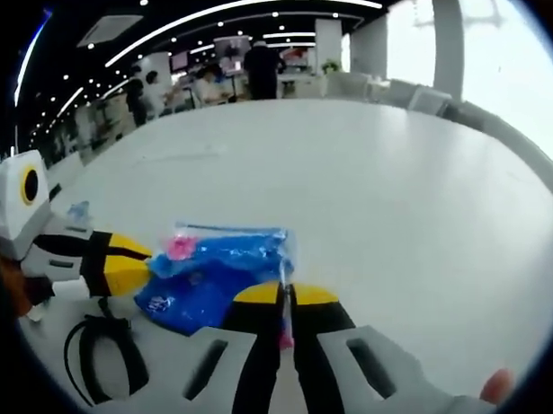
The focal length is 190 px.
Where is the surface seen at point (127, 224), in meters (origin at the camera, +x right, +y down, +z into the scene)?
(-0.212, 0.026, 0.209)

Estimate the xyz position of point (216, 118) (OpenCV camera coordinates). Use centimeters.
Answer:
(-22.1, -31.9, 61.2)

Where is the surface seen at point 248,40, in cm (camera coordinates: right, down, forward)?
(-50.9, -277.2, 226.3)

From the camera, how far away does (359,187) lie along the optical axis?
232 mm

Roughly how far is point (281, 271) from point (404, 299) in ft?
0.339

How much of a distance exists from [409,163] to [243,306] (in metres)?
0.343

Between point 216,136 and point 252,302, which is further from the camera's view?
point 216,136

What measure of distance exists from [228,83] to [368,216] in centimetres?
346.7

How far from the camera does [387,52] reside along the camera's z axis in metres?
2.478

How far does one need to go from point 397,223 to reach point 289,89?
9.977 ft

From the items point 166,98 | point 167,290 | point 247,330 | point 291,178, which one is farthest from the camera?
point 166,98

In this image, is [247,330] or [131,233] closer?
[247,330]

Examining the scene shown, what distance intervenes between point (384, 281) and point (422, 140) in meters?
0.446

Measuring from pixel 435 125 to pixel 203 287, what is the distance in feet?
2.957

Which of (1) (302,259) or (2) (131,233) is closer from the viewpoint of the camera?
(1) (302,259)

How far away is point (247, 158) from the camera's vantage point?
31.7cm

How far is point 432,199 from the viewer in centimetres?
19.9

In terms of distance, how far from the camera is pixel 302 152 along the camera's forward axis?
322 mm

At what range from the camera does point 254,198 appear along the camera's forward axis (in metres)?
0.230

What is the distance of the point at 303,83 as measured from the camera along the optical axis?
7.654 ft

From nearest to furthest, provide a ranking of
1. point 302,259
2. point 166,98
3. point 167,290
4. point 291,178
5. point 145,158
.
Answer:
point 167,290
point 302,259
point 291,178
point 145,158
point 166,98

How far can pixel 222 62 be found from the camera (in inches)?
95.42

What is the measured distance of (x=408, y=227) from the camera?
17.1 centimetres
